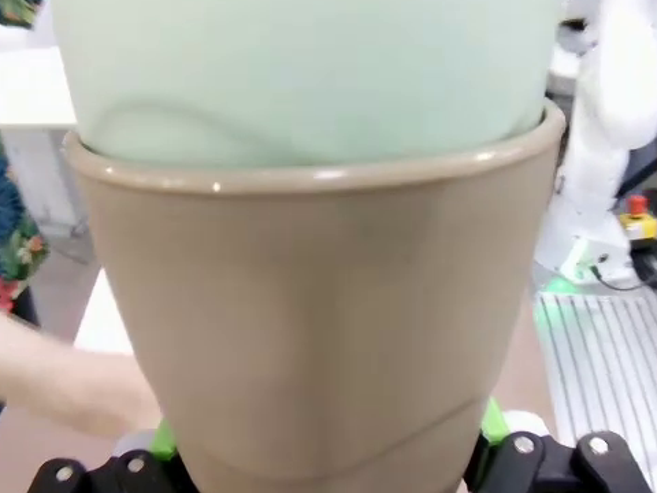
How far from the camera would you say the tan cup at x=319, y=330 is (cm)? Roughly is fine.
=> 6 cm
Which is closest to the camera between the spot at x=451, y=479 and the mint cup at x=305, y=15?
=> the mint cup at x=305, y=15
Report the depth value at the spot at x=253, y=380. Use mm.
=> 66 mm
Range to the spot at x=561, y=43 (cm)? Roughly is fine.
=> 204 cm
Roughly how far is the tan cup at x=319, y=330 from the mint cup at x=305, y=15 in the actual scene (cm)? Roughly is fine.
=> 4 cm
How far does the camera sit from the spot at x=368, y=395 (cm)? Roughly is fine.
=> 7 cm
